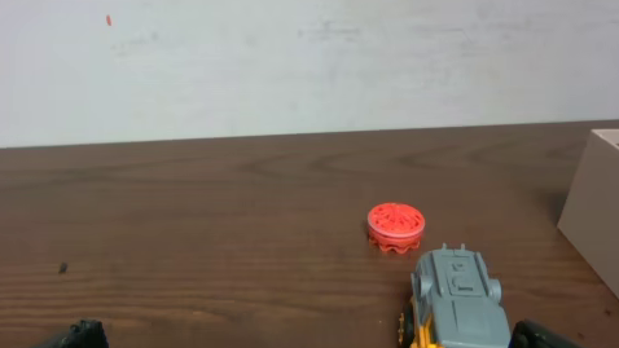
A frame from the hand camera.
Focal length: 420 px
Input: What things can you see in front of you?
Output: A round red object, a grey and yellow toy, a pale box, a brown wooden table and a pale wall.
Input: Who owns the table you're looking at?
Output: I can't tell from a photo.
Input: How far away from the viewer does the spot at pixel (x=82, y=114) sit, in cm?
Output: 58.6 cm
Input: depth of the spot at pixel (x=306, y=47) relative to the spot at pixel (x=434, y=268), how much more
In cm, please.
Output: 30.0 cm
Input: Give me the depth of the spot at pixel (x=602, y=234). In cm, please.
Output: 34.5 cm
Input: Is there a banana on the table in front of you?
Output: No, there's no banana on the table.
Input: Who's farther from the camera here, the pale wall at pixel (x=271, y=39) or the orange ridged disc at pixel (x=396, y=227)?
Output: the pale wall
